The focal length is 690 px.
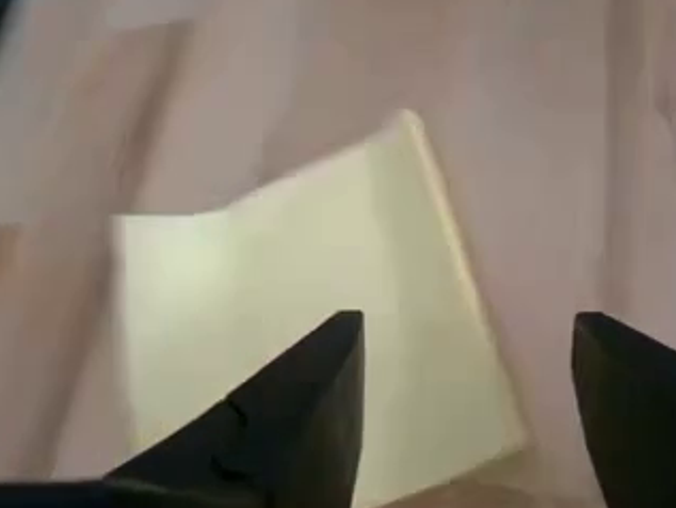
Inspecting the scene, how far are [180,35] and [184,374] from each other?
0.106m

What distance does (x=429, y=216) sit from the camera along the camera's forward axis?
0.149 meters

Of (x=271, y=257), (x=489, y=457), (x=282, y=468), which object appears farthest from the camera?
(x=271, y=257)

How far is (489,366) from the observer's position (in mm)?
132

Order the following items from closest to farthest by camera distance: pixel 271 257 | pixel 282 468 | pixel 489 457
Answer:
pixel 282 468 → pixel 489 457 → pixel 271 257

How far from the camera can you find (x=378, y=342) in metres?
0.145

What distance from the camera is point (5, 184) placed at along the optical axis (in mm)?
226

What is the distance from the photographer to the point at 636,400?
7.9 cm

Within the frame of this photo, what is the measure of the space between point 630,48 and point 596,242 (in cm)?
4.5

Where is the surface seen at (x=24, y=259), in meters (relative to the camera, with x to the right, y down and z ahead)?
(-0.089, 0.001, 0.208)

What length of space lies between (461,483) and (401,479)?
0.039ft

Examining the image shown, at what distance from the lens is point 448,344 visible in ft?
0.449

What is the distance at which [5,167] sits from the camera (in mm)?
229

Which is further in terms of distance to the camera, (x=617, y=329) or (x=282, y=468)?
(x=617, y=329)

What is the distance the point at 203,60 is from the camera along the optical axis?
0.203 meters

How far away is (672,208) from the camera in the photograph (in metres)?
0.124

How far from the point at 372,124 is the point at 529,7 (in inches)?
1.82

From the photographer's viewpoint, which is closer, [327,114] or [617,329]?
[617,329]

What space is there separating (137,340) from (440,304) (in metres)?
0.079

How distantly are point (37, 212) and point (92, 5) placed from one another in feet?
0.255

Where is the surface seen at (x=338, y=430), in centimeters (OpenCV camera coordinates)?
(0.0, 2.1, 8.4)

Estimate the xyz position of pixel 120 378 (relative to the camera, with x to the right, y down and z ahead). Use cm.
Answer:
(-5.2, 3.0, 17.5)
